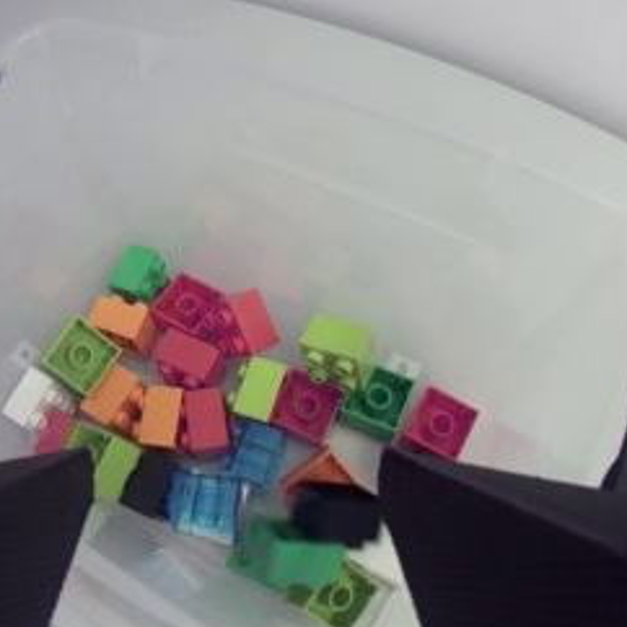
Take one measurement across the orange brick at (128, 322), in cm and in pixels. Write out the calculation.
Physical span ≈ 4.0 cm
Endpoints: (97, 298), (152, 341)
Span in the image = √((152 - 97)² + (341 - 298)²) = 70 px
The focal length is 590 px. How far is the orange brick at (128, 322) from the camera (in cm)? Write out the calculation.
Distance = focal length · physical span / span in the image = 590 · 4.0 / 70 = 33.7 cm
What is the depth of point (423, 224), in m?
0.211
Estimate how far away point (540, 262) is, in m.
0.192
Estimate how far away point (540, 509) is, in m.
0.062
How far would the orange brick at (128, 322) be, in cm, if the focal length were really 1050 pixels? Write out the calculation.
Distance = focal length · physical span / span in the image = 1050 · 4.0 / 70 = 60.0 cm
